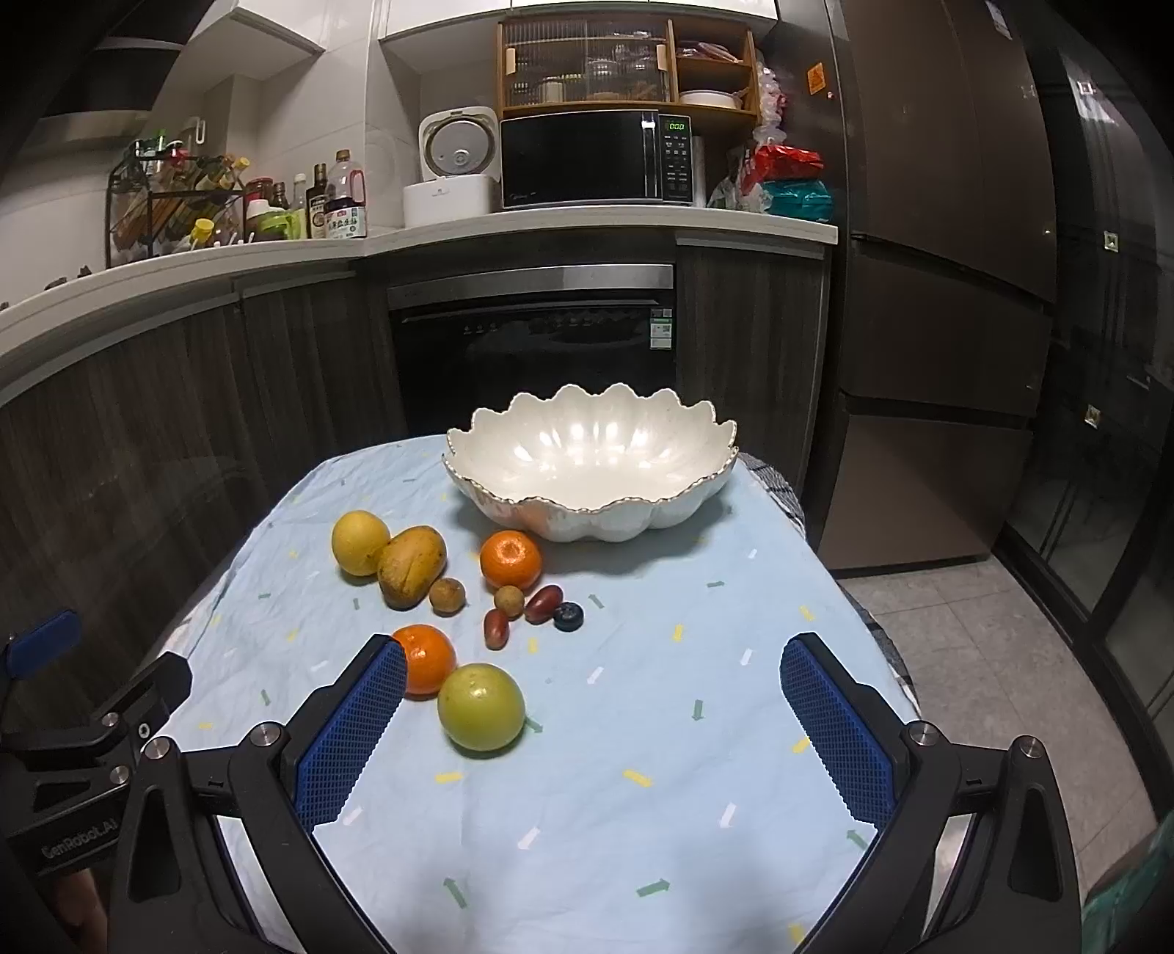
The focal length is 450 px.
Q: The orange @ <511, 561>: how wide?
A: Maybe 1.8 inches.
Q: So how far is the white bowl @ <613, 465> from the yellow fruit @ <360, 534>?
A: Somewhere around 11.2 inches.
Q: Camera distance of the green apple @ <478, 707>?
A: Approximately 8.0 inches.
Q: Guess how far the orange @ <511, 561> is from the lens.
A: Depth: 12.7 inches.
